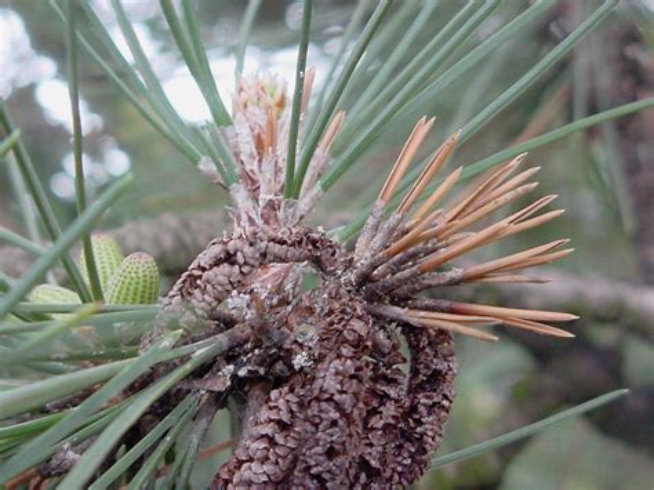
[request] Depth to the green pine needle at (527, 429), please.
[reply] 334 mm
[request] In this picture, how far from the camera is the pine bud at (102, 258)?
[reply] 342 mm
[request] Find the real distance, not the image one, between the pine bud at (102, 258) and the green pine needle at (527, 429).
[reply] 122 mm
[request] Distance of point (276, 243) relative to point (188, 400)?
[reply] 43 mm
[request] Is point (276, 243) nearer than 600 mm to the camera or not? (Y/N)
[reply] Y
